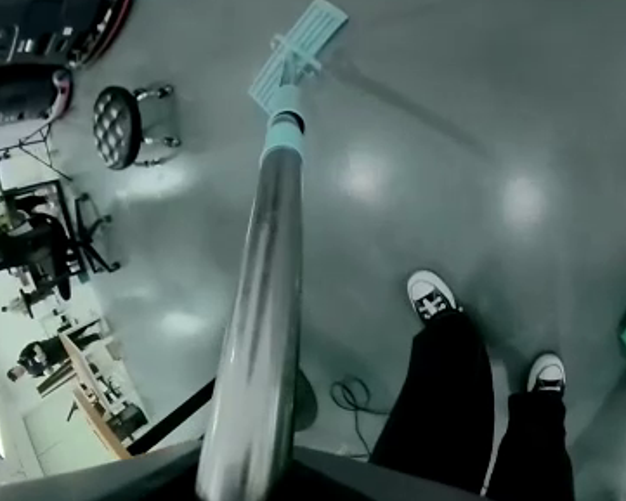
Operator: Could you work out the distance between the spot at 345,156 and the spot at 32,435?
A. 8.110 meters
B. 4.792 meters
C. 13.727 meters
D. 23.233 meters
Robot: A
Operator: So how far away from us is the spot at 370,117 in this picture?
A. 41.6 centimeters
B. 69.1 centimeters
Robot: B
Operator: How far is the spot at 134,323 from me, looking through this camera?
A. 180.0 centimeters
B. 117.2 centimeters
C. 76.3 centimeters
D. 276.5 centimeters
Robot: A
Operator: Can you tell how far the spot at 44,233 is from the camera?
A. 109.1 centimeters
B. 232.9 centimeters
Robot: A
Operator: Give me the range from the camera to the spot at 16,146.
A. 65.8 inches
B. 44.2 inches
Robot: B
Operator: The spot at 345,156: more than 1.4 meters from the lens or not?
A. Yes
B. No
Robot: B
